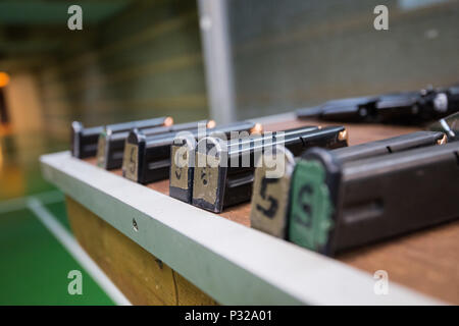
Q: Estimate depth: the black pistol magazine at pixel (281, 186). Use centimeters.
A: Approximately 28.0 centimeters.
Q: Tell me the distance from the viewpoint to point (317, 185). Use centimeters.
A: Approximately 26.1 centimeters.
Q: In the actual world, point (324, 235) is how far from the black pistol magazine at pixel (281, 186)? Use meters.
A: Approximately 0.032 meters.
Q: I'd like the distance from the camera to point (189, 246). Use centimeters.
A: Approximately 30.8 centimeters.
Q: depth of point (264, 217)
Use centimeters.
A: Approximately 29.5 centimeters.
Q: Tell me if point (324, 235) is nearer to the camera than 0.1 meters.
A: No.
